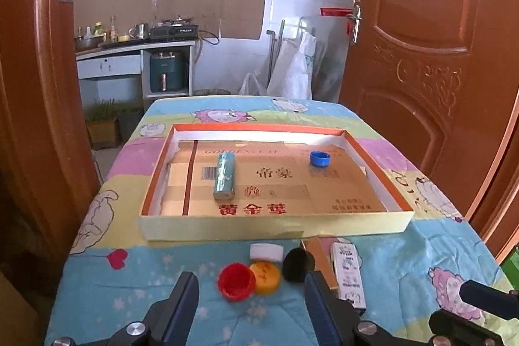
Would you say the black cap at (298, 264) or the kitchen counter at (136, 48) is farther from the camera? kitchen counter
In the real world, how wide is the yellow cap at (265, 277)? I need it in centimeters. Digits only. 2.3
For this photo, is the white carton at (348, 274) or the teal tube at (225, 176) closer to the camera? white carton
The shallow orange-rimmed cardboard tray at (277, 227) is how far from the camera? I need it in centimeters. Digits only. 25.6
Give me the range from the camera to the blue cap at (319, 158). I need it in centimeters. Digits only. 36.2
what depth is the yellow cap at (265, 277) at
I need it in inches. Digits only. 8.6
